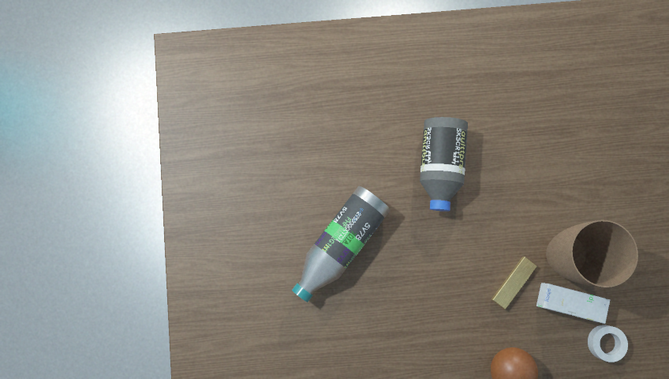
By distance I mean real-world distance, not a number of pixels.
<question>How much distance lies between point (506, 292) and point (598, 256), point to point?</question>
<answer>146 mm</answer>
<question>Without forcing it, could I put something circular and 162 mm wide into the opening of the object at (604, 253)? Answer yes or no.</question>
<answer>No</answer>
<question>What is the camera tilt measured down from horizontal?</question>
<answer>83 deg</answer>
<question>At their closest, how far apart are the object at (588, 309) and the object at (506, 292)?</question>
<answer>23 mm</answer>
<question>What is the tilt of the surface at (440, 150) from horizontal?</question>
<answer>19 deg</answer>
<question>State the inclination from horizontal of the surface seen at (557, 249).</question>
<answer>86 deg</answer>
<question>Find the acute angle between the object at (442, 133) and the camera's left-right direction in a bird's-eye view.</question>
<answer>85 deg</answer>
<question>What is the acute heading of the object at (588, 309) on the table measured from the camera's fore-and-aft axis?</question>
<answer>78 deg</answer>
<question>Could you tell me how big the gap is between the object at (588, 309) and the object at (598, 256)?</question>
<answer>14 mm</answer>
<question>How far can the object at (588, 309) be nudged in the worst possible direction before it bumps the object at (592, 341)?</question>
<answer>7 mm</answer>
